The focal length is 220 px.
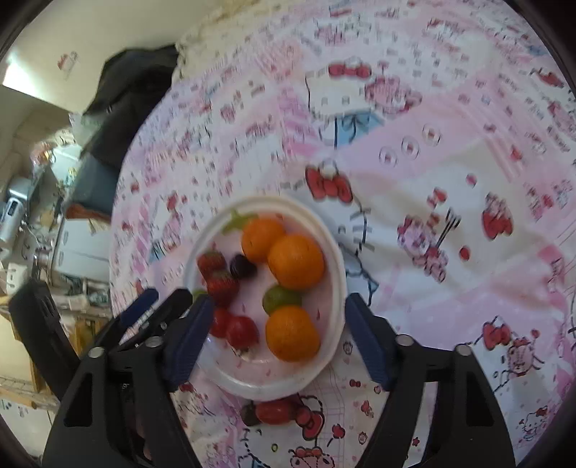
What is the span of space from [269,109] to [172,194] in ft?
0.700

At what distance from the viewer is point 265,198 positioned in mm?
210

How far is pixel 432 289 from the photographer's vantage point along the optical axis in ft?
0.406

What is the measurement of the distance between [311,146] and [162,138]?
16.78 inches

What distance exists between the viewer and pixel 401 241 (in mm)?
143

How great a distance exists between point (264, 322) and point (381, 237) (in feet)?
0.437

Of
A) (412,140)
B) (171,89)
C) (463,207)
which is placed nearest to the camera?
(463,207)

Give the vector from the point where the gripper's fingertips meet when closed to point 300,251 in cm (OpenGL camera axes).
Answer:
(1.4, 2.8, -2.7)

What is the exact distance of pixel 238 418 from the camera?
0.186m

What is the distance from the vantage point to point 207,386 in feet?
0.698

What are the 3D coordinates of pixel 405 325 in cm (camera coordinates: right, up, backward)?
(8.5, -5.8, -12.4)

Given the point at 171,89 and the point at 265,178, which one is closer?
the point at 265,178

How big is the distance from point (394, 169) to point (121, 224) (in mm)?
491

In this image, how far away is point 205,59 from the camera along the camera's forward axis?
598mm

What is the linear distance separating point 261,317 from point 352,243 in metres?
0.114

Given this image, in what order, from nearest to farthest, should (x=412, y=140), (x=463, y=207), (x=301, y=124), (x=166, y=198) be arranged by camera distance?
(x=463, y=207) < (x=412, y=140) < (x=301, y=124) < (x=166, y=198)

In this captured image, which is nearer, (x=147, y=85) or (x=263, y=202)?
(x=263, y=202)

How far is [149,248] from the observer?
32.7 centimetres

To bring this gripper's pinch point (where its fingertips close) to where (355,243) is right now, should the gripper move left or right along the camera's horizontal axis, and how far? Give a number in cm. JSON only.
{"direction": "right", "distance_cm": 5.8}

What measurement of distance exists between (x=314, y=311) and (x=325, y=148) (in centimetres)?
14.2

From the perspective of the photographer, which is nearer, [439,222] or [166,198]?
[439,222]

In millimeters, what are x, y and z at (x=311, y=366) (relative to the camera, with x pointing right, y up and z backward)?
(25, -97, -149)

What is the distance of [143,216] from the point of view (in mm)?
366

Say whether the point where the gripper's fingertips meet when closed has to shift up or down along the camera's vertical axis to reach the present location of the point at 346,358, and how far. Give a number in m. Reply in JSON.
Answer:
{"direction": "down", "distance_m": 0.054}

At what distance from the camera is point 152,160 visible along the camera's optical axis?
0.413 meters

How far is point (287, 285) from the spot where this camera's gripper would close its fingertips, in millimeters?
41

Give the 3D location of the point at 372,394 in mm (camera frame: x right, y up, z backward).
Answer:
(70, -117, -126)
